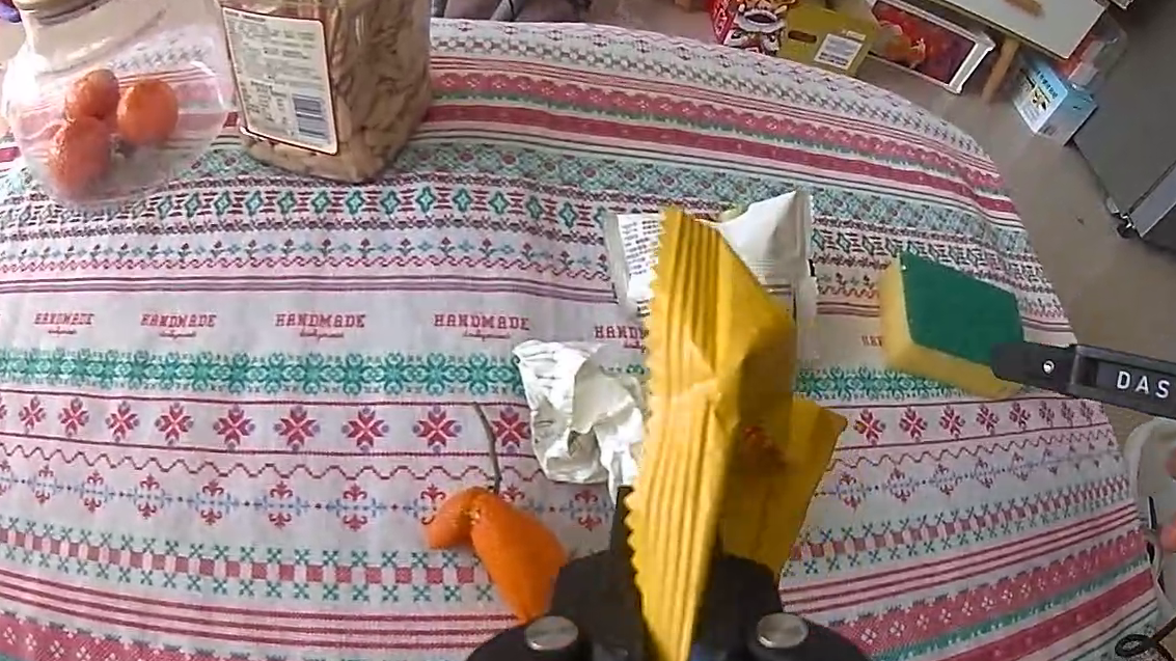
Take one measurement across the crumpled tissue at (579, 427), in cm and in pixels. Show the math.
Actual span ≈ 5.3 cm
Endpoints: (579, 342), (579, 484)
Apparent span = 484 − 342 = 142 px
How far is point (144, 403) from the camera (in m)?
0.199
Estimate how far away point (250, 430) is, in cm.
21.1
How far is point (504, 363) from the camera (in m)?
0.256
